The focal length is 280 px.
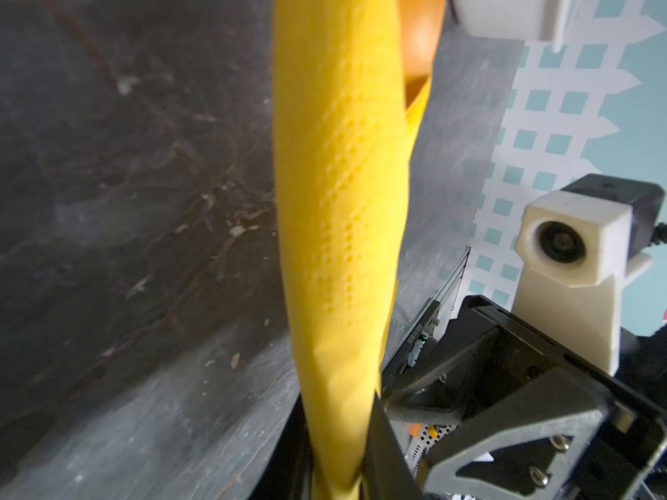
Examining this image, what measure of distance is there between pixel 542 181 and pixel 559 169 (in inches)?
1.15

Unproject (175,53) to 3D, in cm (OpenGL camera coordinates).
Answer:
(-3.9, 4.5, -6.8)

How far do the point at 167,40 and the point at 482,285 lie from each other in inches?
26.73

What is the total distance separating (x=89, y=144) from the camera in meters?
0.061

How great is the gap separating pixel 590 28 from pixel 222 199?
607mm

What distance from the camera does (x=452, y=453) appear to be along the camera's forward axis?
109mm

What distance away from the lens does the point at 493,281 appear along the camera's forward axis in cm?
60.4

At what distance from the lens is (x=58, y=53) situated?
5.3 centimetres

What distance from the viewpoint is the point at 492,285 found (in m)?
0.608

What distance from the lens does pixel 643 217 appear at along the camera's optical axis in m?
0.114

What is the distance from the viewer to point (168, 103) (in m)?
0.070

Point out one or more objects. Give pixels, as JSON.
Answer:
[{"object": "orange utensil", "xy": [420, 38]}]

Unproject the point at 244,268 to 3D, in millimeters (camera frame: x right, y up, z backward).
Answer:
(-34, -6, -108)

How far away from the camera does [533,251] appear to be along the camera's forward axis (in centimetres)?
13.1

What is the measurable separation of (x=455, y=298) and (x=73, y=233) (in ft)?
2.315

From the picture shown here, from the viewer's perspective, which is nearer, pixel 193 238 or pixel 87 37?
pixel 87 37

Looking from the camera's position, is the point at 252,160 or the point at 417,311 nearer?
the point at 252,160

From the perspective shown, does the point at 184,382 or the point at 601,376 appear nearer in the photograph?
the point at 184,382
